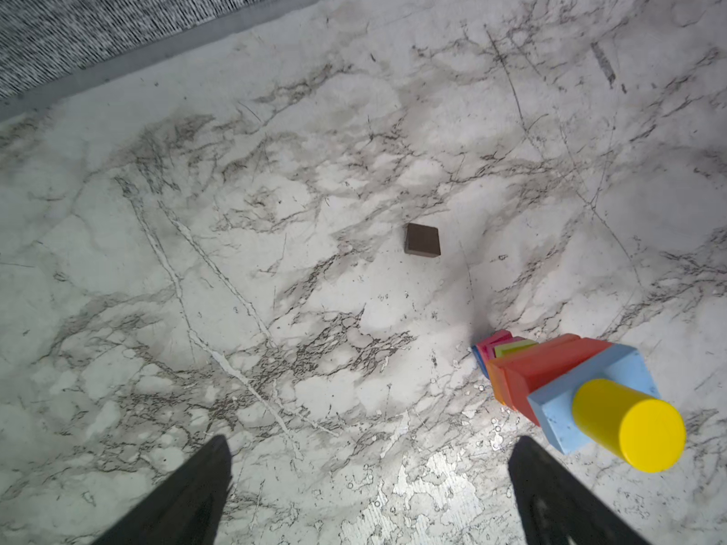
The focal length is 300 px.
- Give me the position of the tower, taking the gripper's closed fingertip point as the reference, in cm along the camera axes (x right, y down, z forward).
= (10.6, 0.2, 8.1)
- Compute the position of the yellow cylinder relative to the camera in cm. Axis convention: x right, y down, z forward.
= (11.1, 5.9, 13.1)
